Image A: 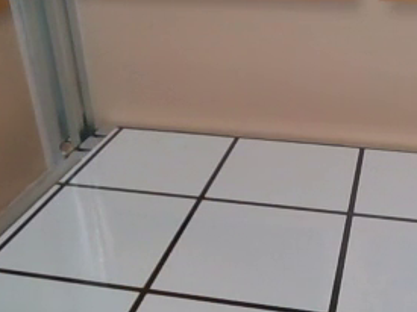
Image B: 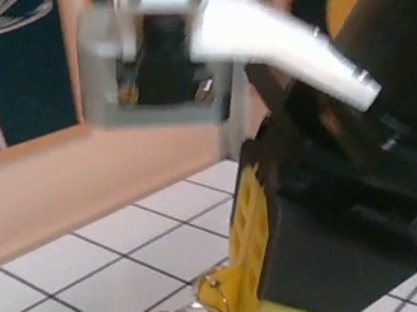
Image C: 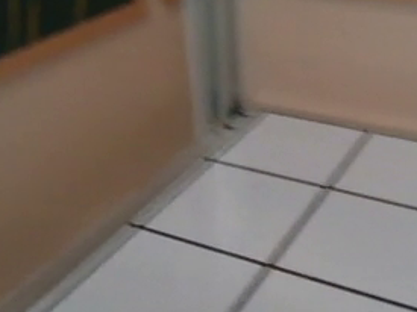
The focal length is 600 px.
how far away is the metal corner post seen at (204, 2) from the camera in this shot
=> 56.7 centimeters.
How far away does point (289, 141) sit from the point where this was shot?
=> 51.1 centimeters.
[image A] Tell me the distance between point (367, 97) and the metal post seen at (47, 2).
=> 27.0 centimeters.
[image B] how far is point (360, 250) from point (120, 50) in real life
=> 9.7 centimeters.
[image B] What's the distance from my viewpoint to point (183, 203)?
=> 81.2 centimeters.
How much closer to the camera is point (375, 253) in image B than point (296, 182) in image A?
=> 22.8 centimeters.
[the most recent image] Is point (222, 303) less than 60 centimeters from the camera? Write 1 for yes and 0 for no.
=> 1
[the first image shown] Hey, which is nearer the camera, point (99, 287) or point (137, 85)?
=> Point (99, 287).
